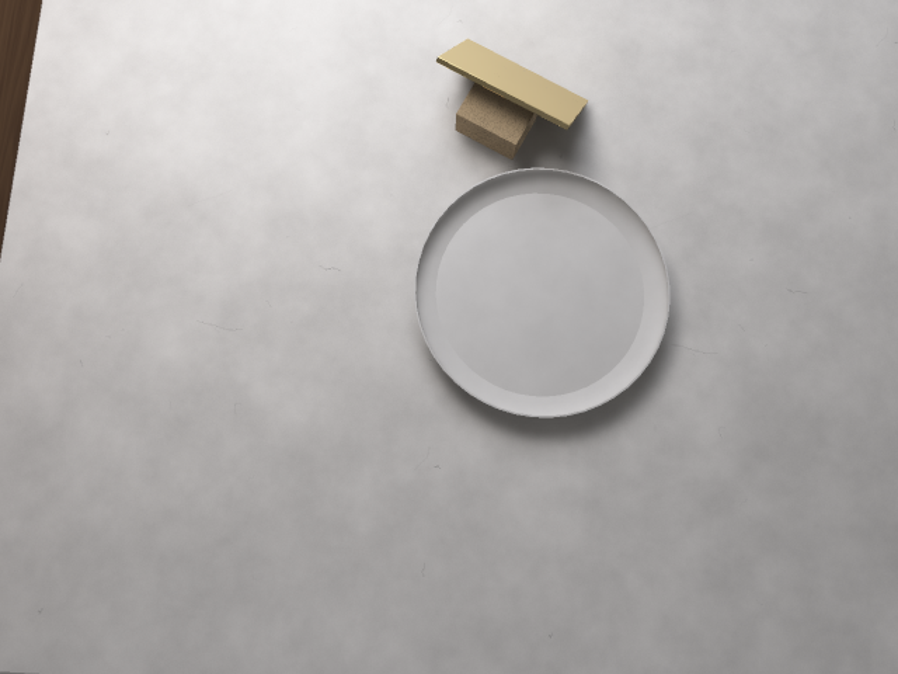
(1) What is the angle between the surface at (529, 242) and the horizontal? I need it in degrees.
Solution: Approx. 0°.
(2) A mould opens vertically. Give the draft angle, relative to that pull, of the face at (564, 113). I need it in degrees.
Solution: Approx. 49°.
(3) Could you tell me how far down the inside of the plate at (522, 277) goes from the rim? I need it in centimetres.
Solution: Approx. 1.2 cm.
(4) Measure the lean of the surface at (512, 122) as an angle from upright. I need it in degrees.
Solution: Approx. 90°.
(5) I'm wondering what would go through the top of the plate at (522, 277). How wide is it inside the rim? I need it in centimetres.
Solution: Approx. 20.9 cm.
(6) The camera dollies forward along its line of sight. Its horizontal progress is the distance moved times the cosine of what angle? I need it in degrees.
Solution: Approx. 80°.
